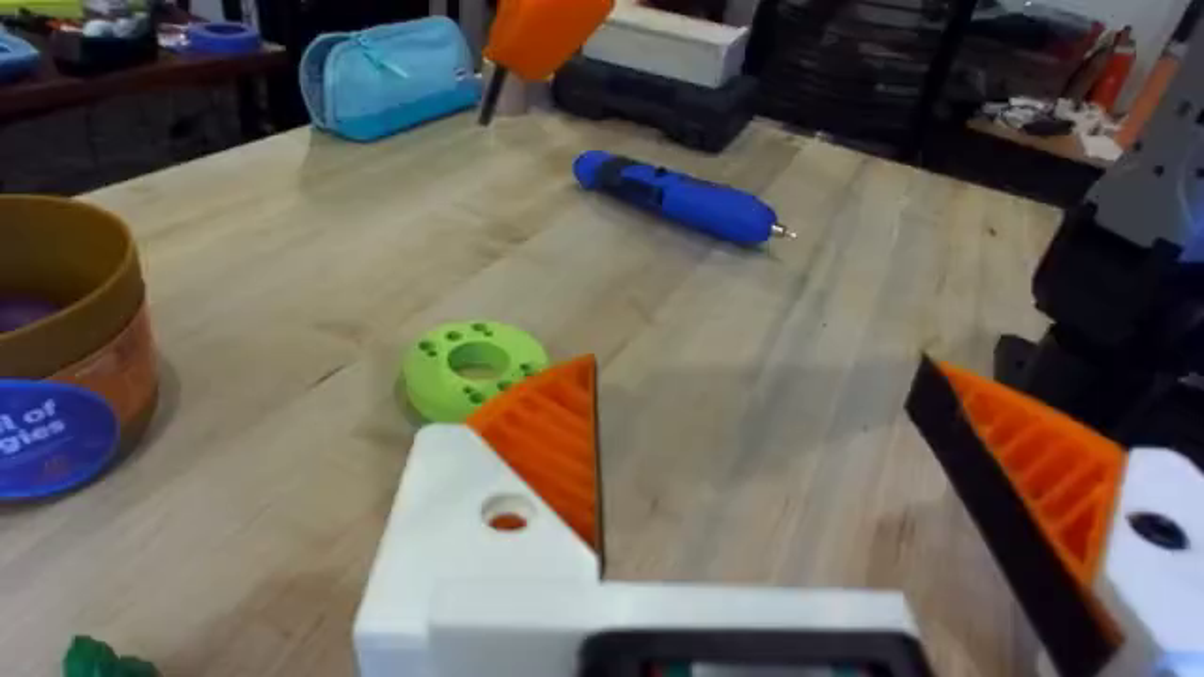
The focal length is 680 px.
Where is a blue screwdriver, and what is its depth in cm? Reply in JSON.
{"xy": [680, 194], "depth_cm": 65.0}
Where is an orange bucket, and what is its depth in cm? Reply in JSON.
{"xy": [55, 377], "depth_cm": 28.8}
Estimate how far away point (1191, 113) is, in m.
0.30
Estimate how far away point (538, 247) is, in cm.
58.9
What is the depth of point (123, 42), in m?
1.19
